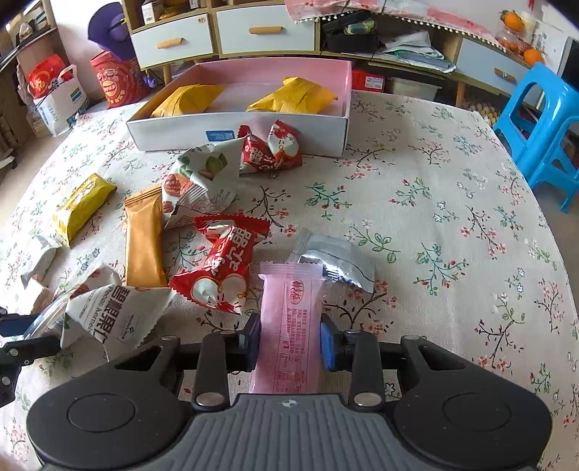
Question: What's the additional depth of pixel (181, 69) compared with pixel (265, 160)?
Answer: 70.5 cm

Question: What's the additional depth of pixel (419, 47) compared with pixel (395, 193)?
Answer: 47.2 cm

Question: What's the additional depth of pixel (359, 79) compared with pixel (272, 180)?
Answer: 62.7 cm

Question: Not the pixel distance, the real one: how far is pixel (359, 79) from pixel (181, 69)?
Answer: 78.0 cm

Question: Tell me how far into the scene pixel (296, 120) sits, measured from the camera.
Answer: 22.1 cm

Question: Pixel (265, 160) is how far from pixel (419, 47)?
Answer: 99.7 cm

